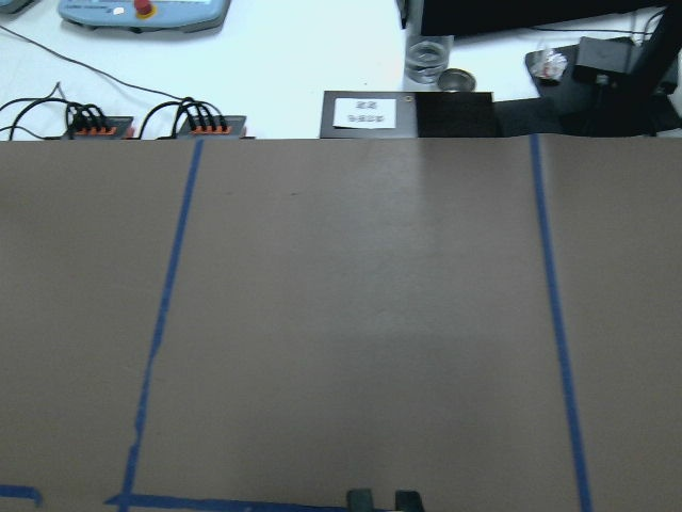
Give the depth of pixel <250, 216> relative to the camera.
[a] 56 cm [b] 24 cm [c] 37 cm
a
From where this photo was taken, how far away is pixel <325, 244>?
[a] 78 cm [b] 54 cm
b
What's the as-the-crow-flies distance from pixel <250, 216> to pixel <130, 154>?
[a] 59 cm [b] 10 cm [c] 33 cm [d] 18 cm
d
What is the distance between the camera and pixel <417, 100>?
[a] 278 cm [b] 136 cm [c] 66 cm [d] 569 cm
c
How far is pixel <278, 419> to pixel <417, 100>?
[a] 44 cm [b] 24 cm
a
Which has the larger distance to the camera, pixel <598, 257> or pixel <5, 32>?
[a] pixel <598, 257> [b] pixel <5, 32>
b
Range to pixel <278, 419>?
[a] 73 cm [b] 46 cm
b
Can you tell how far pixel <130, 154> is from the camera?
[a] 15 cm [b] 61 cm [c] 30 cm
b
